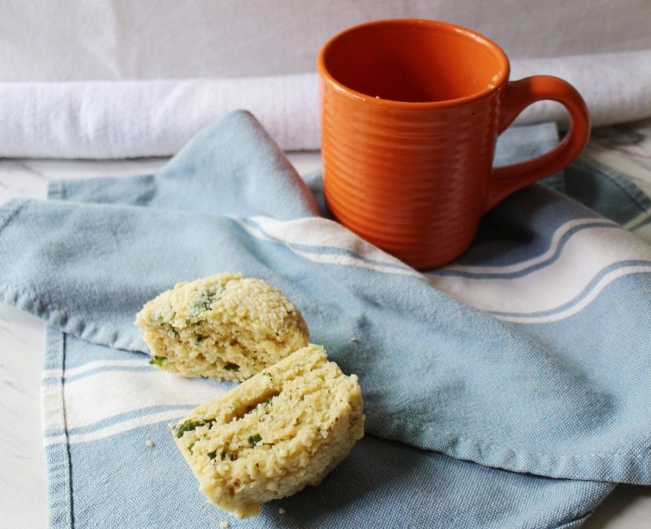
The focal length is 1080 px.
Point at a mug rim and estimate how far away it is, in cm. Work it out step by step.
Position in the image: (416, 104)
Endpoints: (316, 65), (509, 65)
Apparent span = 509 - 316 = 193 px
True span ~ 8.5 cm
Distance = focal length * true span / apparent span = 1080 * 8.5 / 193 = 47.6 cm
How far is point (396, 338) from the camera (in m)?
0.476
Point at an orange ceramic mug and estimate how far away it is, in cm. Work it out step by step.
Position in the image: (426, 134)
Endpoints: (323, 152), (587, 108)
Apparent span = sqrt((587 - 323)**2 + (152 - 108)**2) = 268 px
True span ~ 12.3 cm
Distance = focal length * true span / apparent span = 1080 * 12.3 / 268 = 49.6 cm
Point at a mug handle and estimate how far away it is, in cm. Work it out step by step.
Position in the image: (552, 157)
Endpoints: (488, 209), (562, 80)
Apparent span = sqrt((562 - 488)**2 + (209 - 80)**2) = 149 px
True span ~ 7.0 cm
Distance = focal length * true span / apparent span = 1080 * 7.0 / 149 = 50.7 cm
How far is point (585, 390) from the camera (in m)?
0.445
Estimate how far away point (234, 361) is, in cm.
45.8
